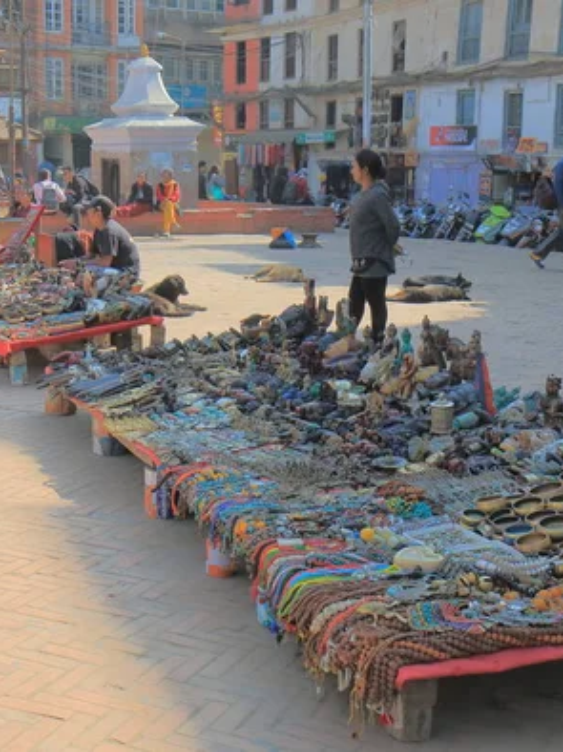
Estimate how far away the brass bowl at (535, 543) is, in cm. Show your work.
Endpoints: (517, 548), (550, 538)
Actual span ≈ 12.0 cm
Span in pixels = sqrt((550 - 517)^2 + (548 - 538)^2) = 34 px
Focal length ≈ 1230 px
Distance = focal length * actual span / span in pixels = 1230 * 12.0 / 34 = 434.1 cm
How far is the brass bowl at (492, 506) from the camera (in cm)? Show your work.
Endpoints: (475, 505), (509, 504)
Actual span ≈ 13.0 cm
Span in pixels = sqrt((509 - 475)^2 + (505 - 504)^2) = 34 px
Distance = focal length * actual span / span in pixels = 1230 * 13.0 / 34 = 470.3 cm
